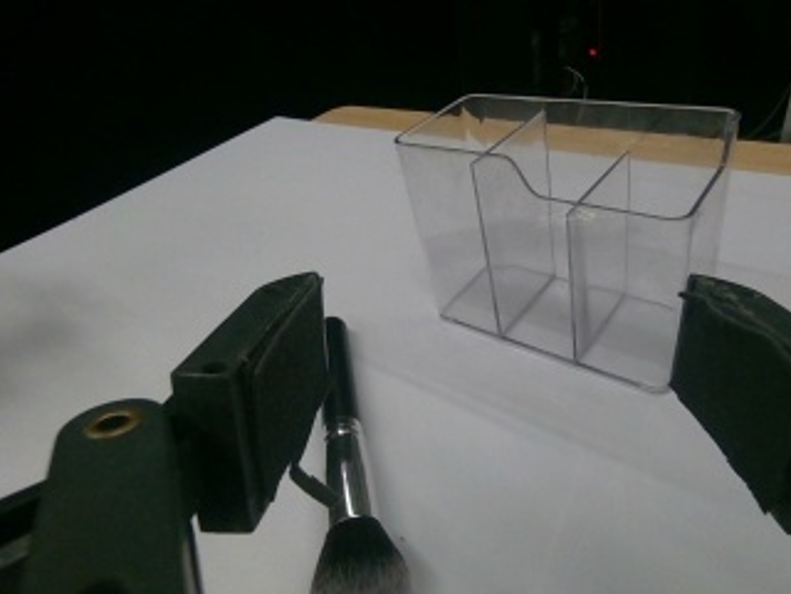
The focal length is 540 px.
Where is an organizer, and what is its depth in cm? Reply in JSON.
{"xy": [592, 228], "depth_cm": 19.5}
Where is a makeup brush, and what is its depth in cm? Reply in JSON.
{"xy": [362, 568], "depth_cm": 16.3}
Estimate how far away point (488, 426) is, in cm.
23.0
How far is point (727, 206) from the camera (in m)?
0.332
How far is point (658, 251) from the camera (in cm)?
18.4
